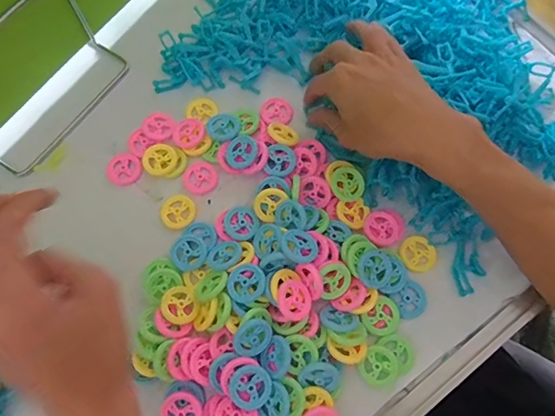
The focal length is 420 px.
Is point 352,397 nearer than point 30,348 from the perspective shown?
No

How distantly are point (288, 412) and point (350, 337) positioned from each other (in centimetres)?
6.9

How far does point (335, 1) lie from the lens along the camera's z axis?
0.405 metres

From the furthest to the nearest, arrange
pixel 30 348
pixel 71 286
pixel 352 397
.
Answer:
pixel 352 397, pixel 71 286, pixel 30 348

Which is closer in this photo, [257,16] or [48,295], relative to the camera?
[48,295]

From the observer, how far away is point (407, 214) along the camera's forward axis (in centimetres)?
36.2

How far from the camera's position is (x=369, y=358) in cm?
31.5

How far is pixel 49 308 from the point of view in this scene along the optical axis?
0.651 ft

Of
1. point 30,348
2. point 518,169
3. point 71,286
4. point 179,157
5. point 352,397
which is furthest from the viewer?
point 179,157

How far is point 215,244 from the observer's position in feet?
1.130

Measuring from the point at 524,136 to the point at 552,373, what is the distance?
0.293 metres

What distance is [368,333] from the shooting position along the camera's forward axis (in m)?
0.319

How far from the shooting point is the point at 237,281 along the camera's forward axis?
0.317 metres

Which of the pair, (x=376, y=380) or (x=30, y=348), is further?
(x=376, y=380)

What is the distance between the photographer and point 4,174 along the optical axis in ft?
1.208

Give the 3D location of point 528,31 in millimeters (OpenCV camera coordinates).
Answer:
(255, -180, 425)

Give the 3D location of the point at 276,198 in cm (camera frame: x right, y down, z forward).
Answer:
(-0.1, -0.8, 34.5)

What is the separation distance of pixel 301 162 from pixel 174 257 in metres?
0.133

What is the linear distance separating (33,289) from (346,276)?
0.208 meters

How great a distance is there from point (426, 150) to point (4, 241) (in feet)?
0.812

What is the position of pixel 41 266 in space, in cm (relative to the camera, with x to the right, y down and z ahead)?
(-11.6, 2.9, 20.5)

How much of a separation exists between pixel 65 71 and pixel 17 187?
126 millimetres

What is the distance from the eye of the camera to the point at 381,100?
0.939 feet
